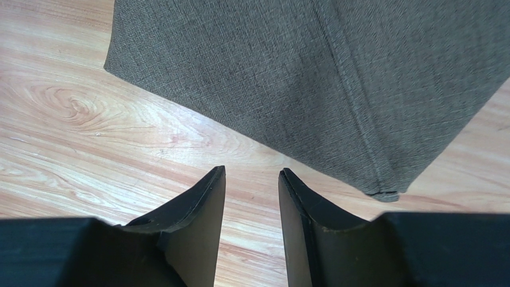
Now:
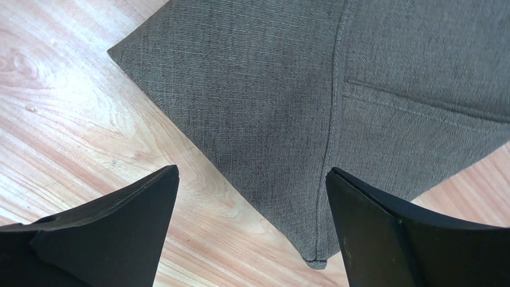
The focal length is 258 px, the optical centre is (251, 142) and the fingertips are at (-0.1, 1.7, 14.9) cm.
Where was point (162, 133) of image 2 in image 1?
[180, 112]
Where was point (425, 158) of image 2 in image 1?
out of view
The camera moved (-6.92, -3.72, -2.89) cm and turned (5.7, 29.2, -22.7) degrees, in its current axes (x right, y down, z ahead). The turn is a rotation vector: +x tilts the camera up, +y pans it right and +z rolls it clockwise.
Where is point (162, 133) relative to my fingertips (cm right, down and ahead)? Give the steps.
In image 1: (180, 112)
Lens distortion: small
With the camera's turn undone = (180, 112) rotated by (-5.7, -29.2, 22.7) degrees = (25, 68)
Shift in x = 25 - 162 = -137 px
Pixels from centre = 25 - 251 = -226 px
Depth = (focal length * move right - pixels from centre * move ahead) / shift = (258 * (-6.92) - (-226) * (-2.89)) / (-137) = (-1785.36 - 653.14) / (-137) = -2438.5 / (-137) = 17.8 cm
Right of the camera = (x - centre x) * depth / focal length = (162 - 251) * 17.8 / 258 = -6.1 cm
Down from the camera = (y - centre y) * depth / focal length = (133 - 142) * 17.8 / 258 = -0.6 cm
From the fingertips = (right, down, depth) - fingertips = (-6.1, -0.6, 17.8) - (-0.1, 1.7, 14.9) = (-6.0, -2.3, 2.9) cm
Would closing now pinch that exact spot? no
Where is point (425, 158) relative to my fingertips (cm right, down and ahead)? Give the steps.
In image 1: out of view, so can't triangulate
Depth by eye: about 21.6 cm
Right of the camera: about 14.8 cm
Down from the camera: about 1.3 cm
From the fingertips = (right, down, depth) - fingertips = (14.8, 1.3, 21.6) - (-0.1, 1.7, 14.9) = (14.9, -0.4, 6.7) cm
Would closing now pinch that exact spot? no
